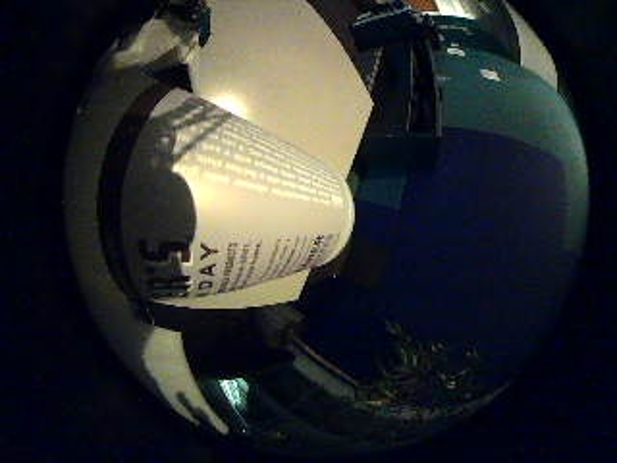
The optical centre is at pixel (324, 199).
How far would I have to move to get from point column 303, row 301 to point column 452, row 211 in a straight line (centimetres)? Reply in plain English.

About 191.2 centimetres.

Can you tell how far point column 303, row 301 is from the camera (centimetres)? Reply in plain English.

155.0 centimetres.

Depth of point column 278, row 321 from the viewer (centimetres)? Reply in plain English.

Its depth is about 103.3 centimetres.

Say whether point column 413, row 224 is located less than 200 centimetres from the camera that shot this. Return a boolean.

true

